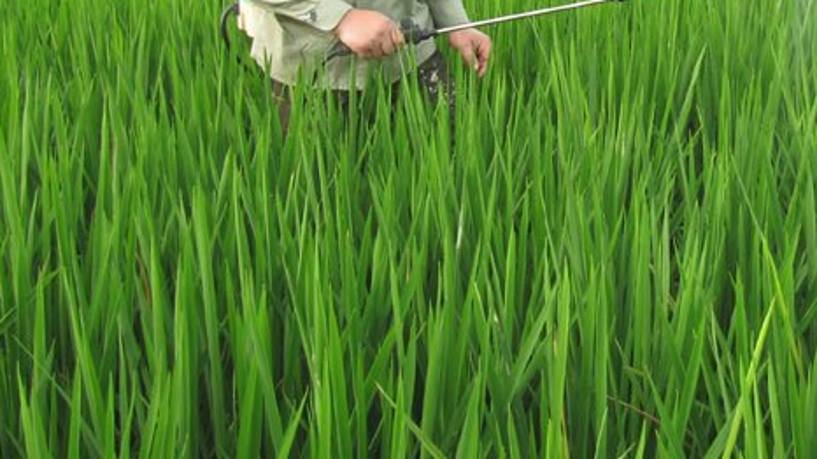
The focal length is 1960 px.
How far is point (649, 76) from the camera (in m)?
4.078
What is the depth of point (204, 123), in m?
3.603
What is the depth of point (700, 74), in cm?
414.1
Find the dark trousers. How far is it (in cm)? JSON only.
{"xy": [425, 79], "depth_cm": 414.9}
